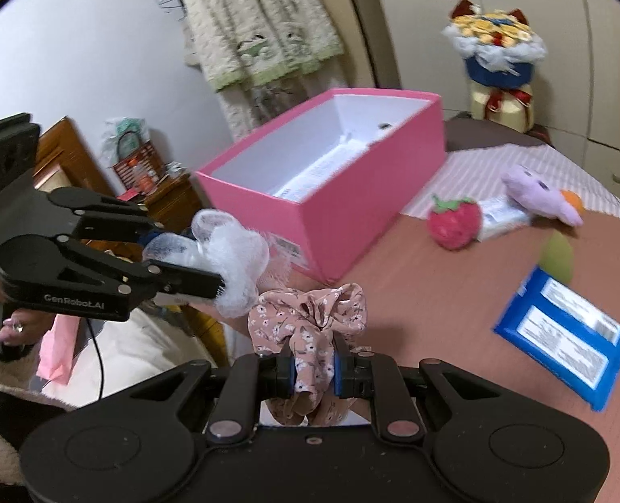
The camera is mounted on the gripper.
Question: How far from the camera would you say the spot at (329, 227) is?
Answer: ~280 mm.

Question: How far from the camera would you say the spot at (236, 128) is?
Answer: ~1086 mm.

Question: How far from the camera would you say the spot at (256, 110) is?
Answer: ~1127 mm.

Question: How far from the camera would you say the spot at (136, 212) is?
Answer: ~210 mm.

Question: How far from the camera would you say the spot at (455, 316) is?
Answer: ~247 mm.

